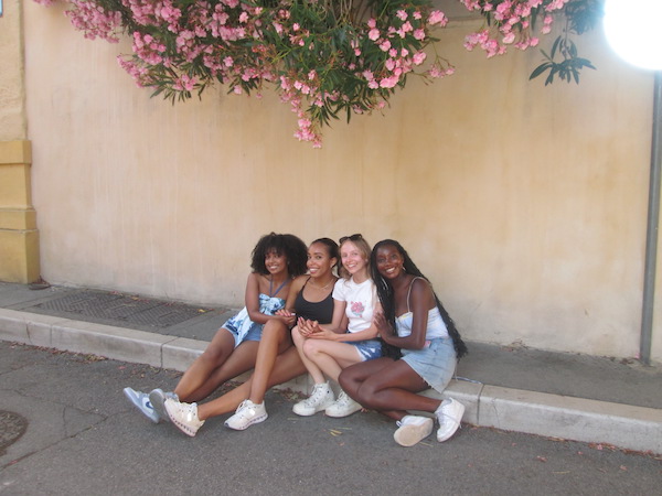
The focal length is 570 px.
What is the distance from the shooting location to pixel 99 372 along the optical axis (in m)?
4.82

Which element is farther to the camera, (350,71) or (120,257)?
(120,257)

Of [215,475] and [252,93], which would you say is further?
[252,93]

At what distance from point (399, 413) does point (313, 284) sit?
1.12 metres

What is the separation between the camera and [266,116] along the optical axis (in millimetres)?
5766

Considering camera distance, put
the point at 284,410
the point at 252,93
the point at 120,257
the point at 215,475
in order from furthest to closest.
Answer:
the point at 120,257
the point at 252,93
the point at 284,410
the point at 215,475

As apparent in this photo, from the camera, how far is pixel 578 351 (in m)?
4.61

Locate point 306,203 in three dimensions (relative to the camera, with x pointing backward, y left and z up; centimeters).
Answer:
(-563, 25, 44)

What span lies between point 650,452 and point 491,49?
2735 mm

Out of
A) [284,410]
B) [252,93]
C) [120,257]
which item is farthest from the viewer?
[120,257]

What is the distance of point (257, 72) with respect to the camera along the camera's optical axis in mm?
4633

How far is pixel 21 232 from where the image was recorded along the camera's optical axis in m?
7.30

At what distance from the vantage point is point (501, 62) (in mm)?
4672

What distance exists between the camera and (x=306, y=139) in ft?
14.6

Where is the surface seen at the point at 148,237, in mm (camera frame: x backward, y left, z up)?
(-6629, 2132, 122)

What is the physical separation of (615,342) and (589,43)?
234cm

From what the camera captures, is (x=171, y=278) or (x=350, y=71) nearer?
(x=350, y=71)

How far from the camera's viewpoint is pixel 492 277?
4852mm

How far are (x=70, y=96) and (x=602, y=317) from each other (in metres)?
6.38

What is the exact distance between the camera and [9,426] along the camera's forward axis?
378cm

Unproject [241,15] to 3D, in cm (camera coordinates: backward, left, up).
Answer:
(-394, 62, 161)

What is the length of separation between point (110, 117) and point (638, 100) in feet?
18.0

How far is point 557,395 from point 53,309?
5134 mm
